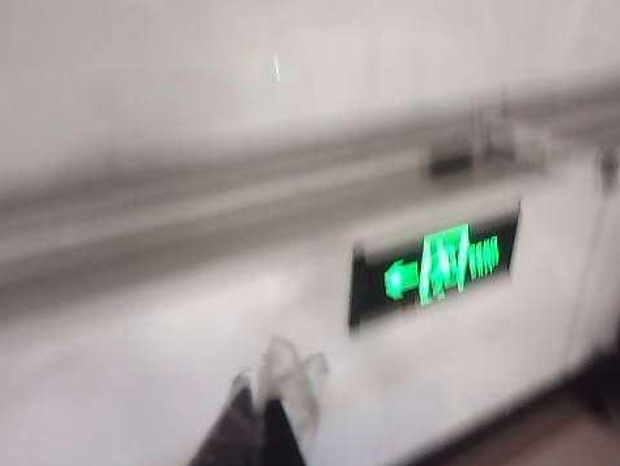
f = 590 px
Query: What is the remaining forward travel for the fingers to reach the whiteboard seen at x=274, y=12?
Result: about 29 centimetres
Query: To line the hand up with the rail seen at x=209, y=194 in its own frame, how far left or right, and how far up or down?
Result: left: 6 centimetres, down: 12 centimetres
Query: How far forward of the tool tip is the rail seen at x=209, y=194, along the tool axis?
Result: about 27 centimetres
